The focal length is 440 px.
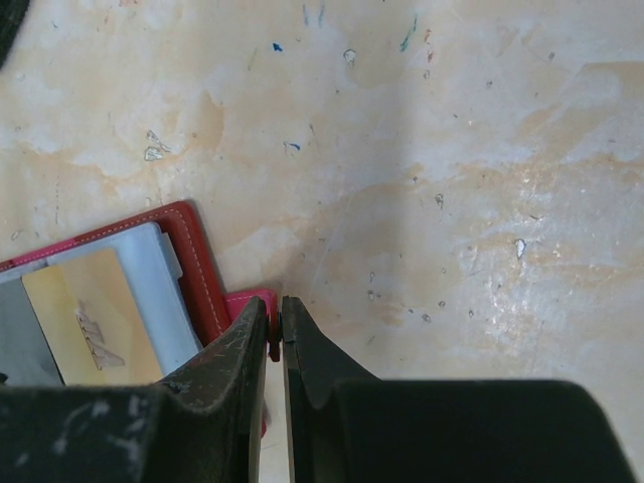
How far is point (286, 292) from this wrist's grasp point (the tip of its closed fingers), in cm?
2.2

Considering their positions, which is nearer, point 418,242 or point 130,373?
point 418,242

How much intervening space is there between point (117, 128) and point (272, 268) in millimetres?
85

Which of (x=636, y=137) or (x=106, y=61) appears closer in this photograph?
(x=636, y=137)

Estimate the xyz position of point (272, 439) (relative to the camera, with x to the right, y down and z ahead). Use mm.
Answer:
(-22, 85, 185)

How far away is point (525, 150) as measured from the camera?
14.2 centimetres

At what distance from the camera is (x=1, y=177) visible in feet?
0.613

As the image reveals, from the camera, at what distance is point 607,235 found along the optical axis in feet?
0.468

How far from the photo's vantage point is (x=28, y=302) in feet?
0.605

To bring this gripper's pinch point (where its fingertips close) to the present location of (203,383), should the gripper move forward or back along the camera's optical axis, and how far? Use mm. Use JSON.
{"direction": "back", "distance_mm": 73}

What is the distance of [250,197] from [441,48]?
8.2 cm

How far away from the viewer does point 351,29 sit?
0.145 metres

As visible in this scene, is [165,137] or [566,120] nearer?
[566,120]

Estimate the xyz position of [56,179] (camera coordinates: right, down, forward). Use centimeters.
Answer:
(-11.6, -2.7, 18.1)

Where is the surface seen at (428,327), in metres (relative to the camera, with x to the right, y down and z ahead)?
(0.038, 0.031, 0.161)

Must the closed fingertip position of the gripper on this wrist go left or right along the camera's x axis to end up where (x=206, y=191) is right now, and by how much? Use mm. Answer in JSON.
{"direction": "left", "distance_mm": 29}

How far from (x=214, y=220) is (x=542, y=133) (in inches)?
4.62

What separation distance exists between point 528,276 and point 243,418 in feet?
0.361

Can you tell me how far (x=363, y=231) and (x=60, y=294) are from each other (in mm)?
132

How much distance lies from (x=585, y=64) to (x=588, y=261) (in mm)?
60

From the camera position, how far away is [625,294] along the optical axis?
14.5 centimetres

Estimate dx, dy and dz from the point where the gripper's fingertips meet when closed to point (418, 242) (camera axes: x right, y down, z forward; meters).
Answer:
(0.049, -0.021, 0.007)

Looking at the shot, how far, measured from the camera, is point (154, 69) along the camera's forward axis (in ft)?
0.530

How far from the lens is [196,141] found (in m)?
0.164

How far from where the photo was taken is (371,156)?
152 millimetres
